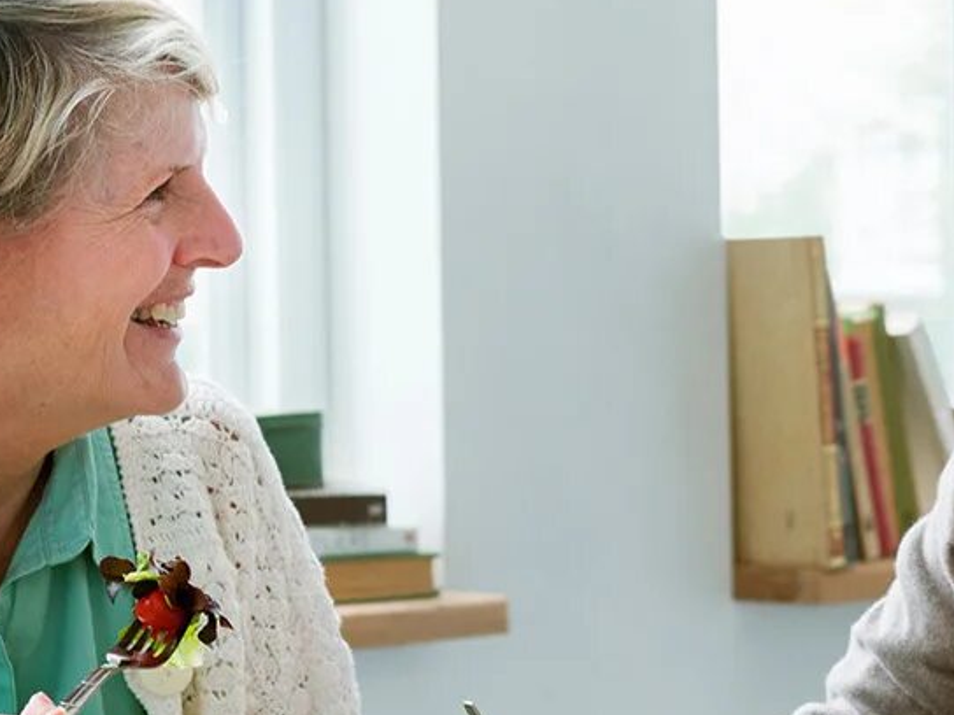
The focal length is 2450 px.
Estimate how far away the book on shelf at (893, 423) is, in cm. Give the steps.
Edge pixels: (875, 305), (910, 526)
Real size ≈ 30.8 cm
Size in the image = √((910 − 875)² + (526 − 305)²) = 224 px
Depth = focal length × real size ÷ size in the image = 2450 × 30.8 ÷ 224 = 336.9 cm
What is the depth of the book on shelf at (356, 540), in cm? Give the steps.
Edge pixels: (311, 544), (417, 539)
Real size ≈ 12.2 cm
Size in the image = √((417 − 311)² + (544 − 539)²) = 106 px
Depth = focal length × real size ÷ size in the image = 2450 × 12.2 ÷ 106 = 282.0 cm
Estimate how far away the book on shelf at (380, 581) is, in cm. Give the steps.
Edge pixels: (325, 580), (436, 573)
Real size ≈ 12.7 cm
Size in the image = √((436 − 325)² + (580 − 573)²) = 111 px
Depth = focal length × real size ÷ size in the image = 2450 × 12.7 ÷ 111 = 280.3 cm
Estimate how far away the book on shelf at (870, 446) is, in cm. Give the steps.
Edge pixels: (858, 317), (884, 556)
Real size ≈ 32.9 cm
Size in the image = √((884 − 858)² + (556 − 317)²) = 240 px
Depth = focal length × real size ÷ size in the image = 2450 × 32.9 ÷ 240 = 335.9 cm
